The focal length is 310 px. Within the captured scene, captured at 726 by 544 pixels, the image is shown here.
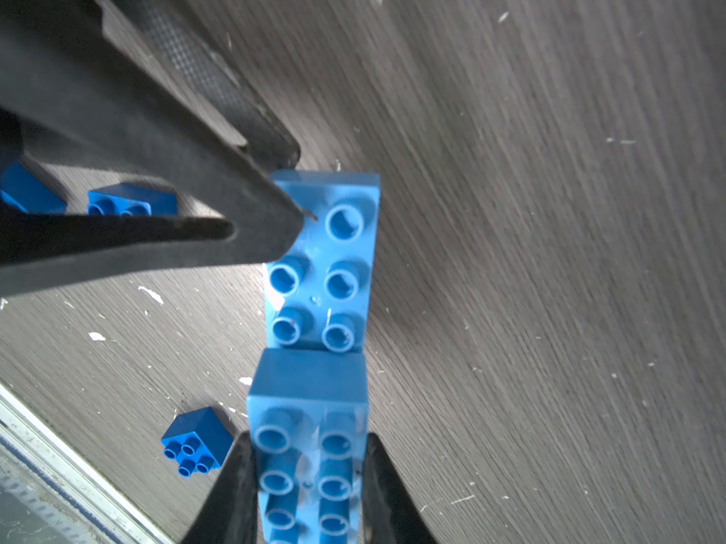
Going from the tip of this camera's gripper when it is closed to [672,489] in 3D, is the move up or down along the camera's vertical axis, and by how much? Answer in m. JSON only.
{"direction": "down", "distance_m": 0.055}

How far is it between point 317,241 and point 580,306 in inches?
5.04

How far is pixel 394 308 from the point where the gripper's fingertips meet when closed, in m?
0.07

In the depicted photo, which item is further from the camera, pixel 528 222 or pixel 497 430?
pixel 497 430

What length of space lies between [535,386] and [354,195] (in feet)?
0.47

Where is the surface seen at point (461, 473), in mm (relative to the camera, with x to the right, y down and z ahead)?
(57, 113, 192)

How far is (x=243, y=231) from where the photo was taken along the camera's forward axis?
2.41 inches

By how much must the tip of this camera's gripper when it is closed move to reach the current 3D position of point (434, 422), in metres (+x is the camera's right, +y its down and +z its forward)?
(0.050, 0.028, 0.084)

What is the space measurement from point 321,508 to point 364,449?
0.02 metres

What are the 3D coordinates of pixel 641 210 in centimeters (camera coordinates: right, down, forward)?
(10.4, -2.2, 13.0)

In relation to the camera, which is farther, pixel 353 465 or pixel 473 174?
pixel 473 174

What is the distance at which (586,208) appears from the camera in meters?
0.13

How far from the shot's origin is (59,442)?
22.6 centimetres

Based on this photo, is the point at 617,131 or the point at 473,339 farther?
the point at 473,339

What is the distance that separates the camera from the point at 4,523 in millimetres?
295

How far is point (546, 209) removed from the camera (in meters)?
0.13

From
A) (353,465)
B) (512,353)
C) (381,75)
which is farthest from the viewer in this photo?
(512,353)

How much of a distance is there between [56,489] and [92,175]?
12.04 inches

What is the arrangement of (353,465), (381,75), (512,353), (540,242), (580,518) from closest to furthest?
(353,465) < (381,75) < (540,242) < (512,353) < (580,518)

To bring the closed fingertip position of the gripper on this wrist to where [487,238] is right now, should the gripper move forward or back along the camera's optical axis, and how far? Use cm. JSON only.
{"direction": "forward", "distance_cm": 4.3}

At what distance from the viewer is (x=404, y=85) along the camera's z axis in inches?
4.59

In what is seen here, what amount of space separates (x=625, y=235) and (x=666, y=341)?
5.3 centimetres

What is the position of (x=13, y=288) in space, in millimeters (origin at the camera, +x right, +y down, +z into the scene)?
(-71, 3, 53)

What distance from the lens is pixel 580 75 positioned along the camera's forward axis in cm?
11.4

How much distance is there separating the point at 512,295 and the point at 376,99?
0.10 metres

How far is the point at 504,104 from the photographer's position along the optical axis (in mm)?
118

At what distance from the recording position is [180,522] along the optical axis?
25.2cm
